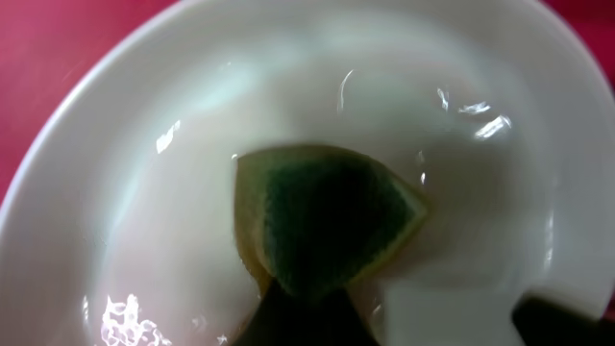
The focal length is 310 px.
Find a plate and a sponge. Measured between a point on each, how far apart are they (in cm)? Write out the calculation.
Plate: pixel (452, 86), depth ≈ 9.9 cm
Sponge: pixel (291, 201), depth ≈ 8.6 cm
Difference across the image ≈ 6.2 cm
Depth difference = 9.9 - 8.6 = 1.3 cm
Distance = sqrt(difference across the image^2 + depth difference^2) = sqrt(6.2^2 + 1.3^2) = 6.3 cm
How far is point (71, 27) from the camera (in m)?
0.074
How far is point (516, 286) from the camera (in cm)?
12.7
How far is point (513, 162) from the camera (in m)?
0.113
